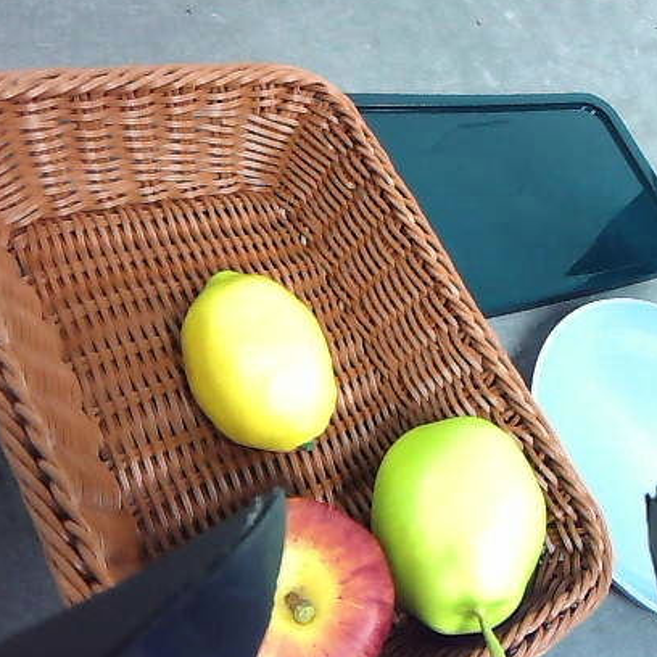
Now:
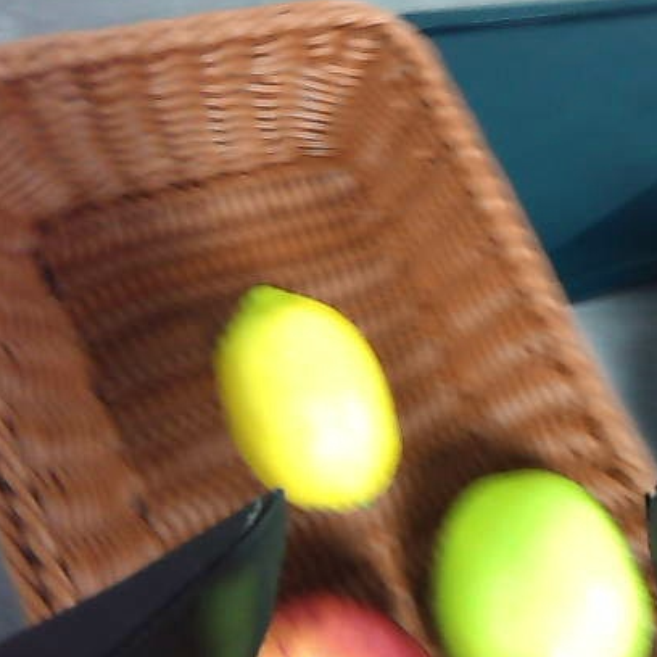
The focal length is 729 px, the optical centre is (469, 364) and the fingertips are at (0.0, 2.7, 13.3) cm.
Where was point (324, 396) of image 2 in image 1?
[281, 346]
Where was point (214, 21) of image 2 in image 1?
[185, 70]
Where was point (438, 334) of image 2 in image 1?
[359, 329]
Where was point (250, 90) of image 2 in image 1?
[207, 130]
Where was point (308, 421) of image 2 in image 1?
[268, 365]
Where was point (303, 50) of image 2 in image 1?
[252, 101]
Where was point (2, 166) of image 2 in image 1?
out of view
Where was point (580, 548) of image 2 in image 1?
[500, 464]
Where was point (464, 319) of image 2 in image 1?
[382, 314]
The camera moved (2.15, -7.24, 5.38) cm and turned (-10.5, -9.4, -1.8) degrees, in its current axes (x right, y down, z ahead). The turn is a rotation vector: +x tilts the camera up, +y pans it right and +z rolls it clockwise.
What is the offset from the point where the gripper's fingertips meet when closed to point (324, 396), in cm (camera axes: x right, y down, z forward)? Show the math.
Same point in image 1: (281, 346)
Lens distortion: small
Corrected for the turn = (281, 346) rotated by (10.5, 9.4, 1.8) degrees = (405, 208)
Shift in y = 208 − 396 = -188 px
Pixels from centre = 208 − 364 = -156 px
Depth = (focal length × move down − pixels from centre × move ahead) ÷ shift = (729 × (-7.24) − (-156) × 5.38) ÷ (-188) = (-5277.96 − (-839.28)) ÷ (-188) = -4438.68 ÷ (-188) = 23.6 cm
Right of the camera = (x − centre x) × depth ÷ focal length = (324 − 469) × 23.6 ÷ 729 = -4.7 cm
Down from the camera = (y − centre y) × depth ÷ focal length = (396 − 364) × 23.6 ÷ 729 = 1.0 cm
Offset = (right, down, depth) − fingertips = (-4.7, 1.0, 23.6) − (0.0, 2.7, 13.3) = (-4.7, -1.7, 10.3) cm
Would the fingertips close on that exact spot? no
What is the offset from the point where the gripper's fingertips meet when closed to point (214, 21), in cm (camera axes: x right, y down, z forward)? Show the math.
Same point in image 1: (185, 70)
Lens distortion: small
Corrected for the turn = (185, 70) rotated by (10.5, 9.4, 1.8) degrees = (307, -87)
Shift in y = -87 − 21 = -108 px
Pixels from centre = -87 − 364 = -451 px
Depth = (focal length × move down − pixels from centre × move ahead) ÷ shift = (729 × (-7.24) − (-451) × 5.38) ÷ (-108) = (-5277.96 − (-2426.38)) ÷ (-108) = -2851.58 ÷ (-108) = 26.4 cm
Right of the camera ≈ -9.1 cm
Down from the camera ≈ -12.3 cm
Offset = (right, down, depth) − fingertips = (-9.1, -12.3, 26.4) − (0.0, 2.7, 13.3) = (-9.1, -15.0, 13.1) cm
Would the fingertips close on that exact spot? no
